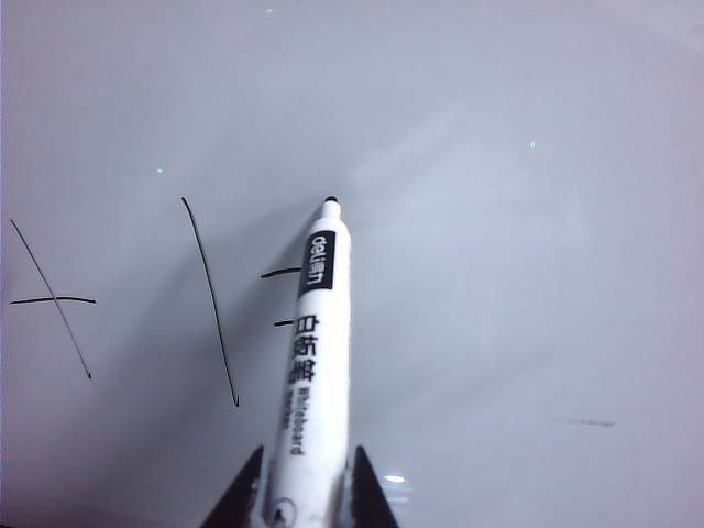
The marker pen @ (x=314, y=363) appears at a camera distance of 0.114 m.
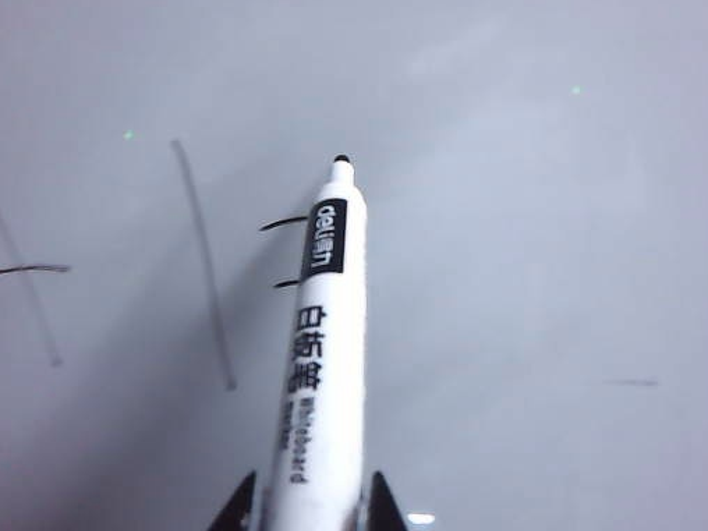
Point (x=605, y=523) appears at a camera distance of 0.299 m.
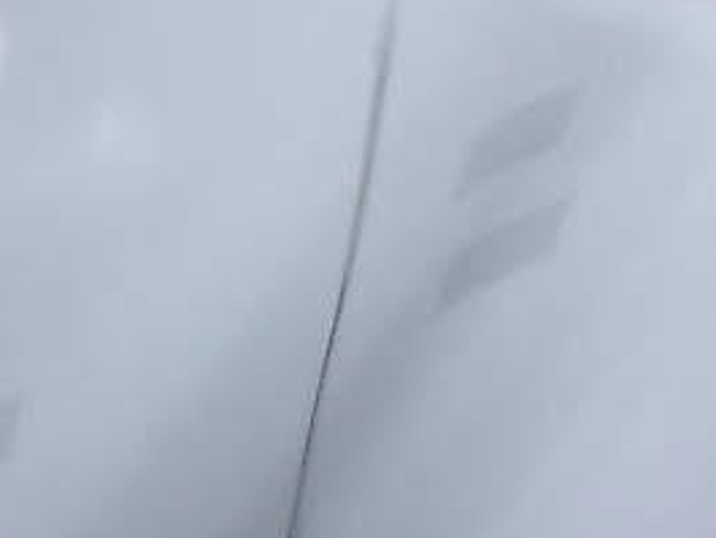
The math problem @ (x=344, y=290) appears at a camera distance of 0.252 m.
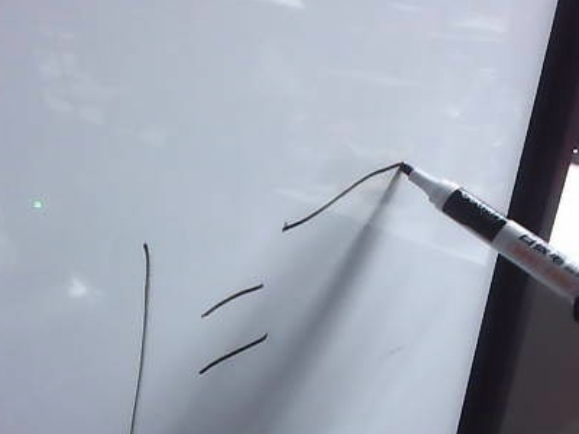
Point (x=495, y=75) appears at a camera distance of 0.363 m.
